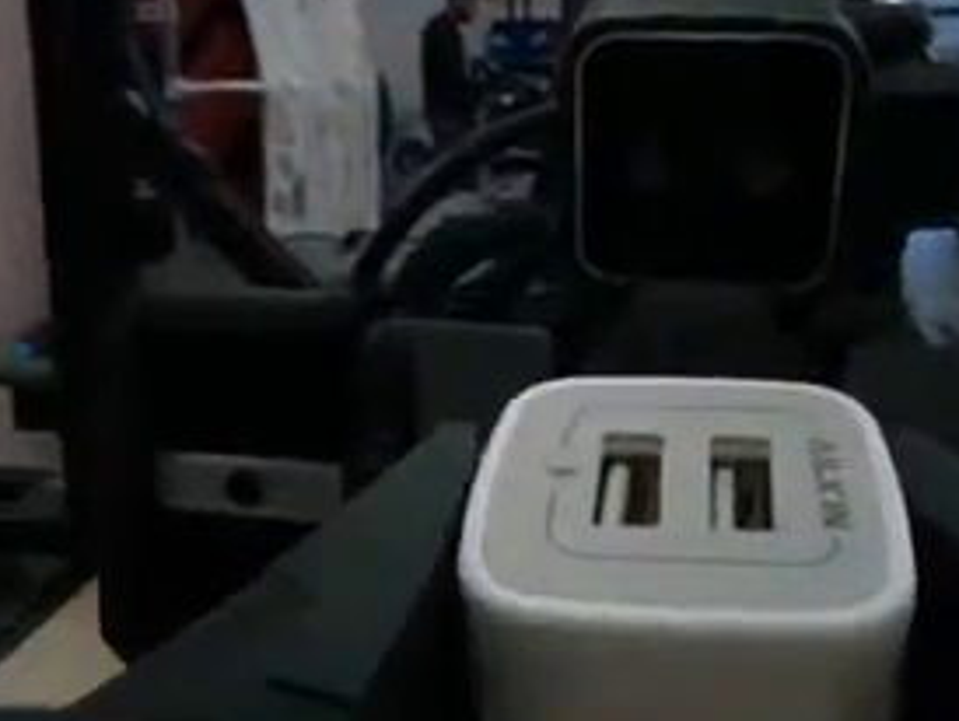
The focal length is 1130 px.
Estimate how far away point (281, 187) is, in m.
2.06
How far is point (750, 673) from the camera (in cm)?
7.1
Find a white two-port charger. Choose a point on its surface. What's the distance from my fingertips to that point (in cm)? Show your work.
Where the fingertips would meet: at (667, 468), depth ≈ 10.9 cm
White two-port charger: at (680, 537), depth ≈ 7.7 cm
Ahead = object depth − fingertip depth = 7.7 − 10.9 = -3.2 cm
Right of the fingertips ≈ -0.2 cm
Down from the fingertips ≈ -0.1 cm
Distance = √(ahead² + right² + down²) = √((-3.2)² + (-0.2)² + (-0.1)²) = 3.2 cm
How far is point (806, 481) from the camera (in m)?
0.08
